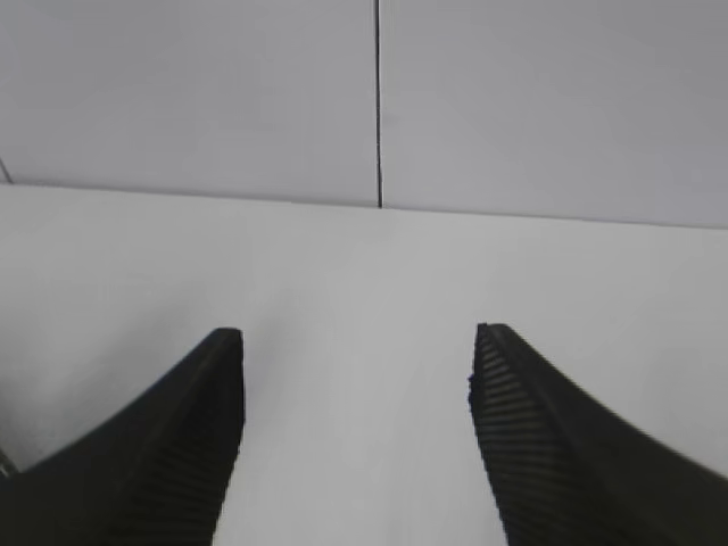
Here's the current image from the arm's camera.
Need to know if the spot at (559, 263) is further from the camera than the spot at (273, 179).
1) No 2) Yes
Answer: 1
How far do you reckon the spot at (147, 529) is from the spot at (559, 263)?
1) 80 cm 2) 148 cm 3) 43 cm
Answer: 3
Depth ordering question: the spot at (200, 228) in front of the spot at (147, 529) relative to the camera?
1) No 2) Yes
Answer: 1
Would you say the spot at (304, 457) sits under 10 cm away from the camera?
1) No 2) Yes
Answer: 1
